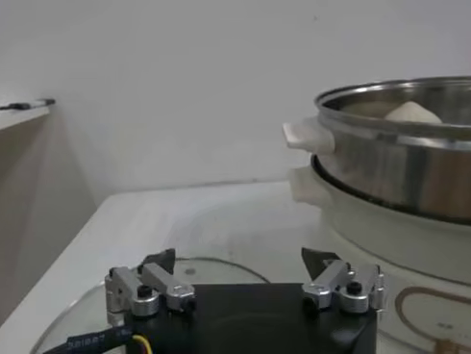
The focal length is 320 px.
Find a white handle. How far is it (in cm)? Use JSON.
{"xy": [309, 137], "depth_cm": 31.2}
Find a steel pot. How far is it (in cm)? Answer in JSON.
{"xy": [443, 171], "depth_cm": 22.3}
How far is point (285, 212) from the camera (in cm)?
57.1
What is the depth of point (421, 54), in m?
0.601
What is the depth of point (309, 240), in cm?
48.3
